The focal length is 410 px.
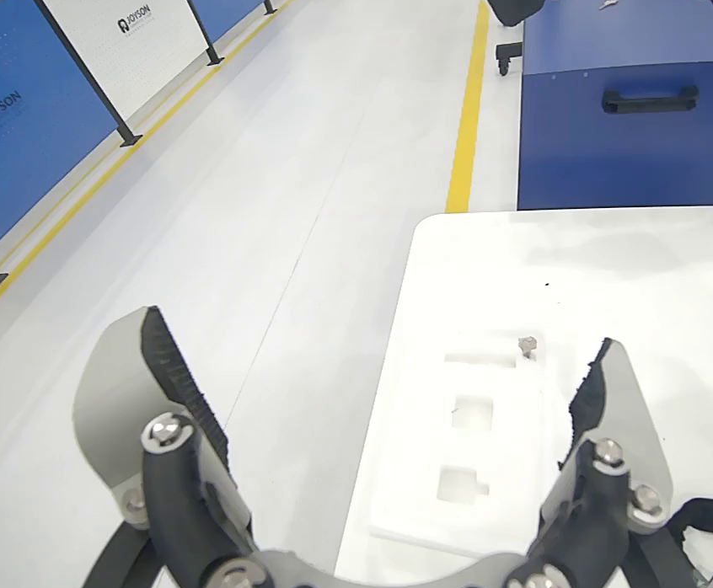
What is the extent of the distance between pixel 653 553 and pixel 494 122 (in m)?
2.333

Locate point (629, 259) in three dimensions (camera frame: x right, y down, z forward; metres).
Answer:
(0.445, -0.059, 0.618)

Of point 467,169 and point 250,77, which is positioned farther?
point 250,77

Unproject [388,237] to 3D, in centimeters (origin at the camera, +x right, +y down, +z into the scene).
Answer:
(13.8, -23.9, 172.0)

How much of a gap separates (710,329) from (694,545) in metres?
0.297

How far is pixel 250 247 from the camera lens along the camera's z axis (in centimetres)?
192.7

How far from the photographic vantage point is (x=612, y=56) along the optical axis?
2.095 feet

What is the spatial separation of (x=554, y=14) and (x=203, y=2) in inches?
160.06

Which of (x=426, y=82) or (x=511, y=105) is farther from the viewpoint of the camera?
(x=426, y=82)

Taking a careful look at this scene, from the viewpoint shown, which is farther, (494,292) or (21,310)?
(21,310)

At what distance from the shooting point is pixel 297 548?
3.304 feet

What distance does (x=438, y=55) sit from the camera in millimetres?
2825

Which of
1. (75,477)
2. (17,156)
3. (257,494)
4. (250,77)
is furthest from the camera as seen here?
(250,77)

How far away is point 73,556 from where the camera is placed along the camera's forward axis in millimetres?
1144

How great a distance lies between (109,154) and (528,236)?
3.352 m

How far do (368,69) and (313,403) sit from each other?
8.448 ft

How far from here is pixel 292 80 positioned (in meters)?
3.192

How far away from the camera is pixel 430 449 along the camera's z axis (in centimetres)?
47.4

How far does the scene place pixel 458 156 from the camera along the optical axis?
77.86 inches

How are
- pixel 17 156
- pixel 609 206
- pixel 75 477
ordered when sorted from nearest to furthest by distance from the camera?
pixel 609 206, pixel 75 477, pixel 17 156

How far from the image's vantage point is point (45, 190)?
8.617 ft

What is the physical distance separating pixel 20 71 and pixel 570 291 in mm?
3214

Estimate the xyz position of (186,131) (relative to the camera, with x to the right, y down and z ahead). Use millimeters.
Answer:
(-1213, -1160, 3045)
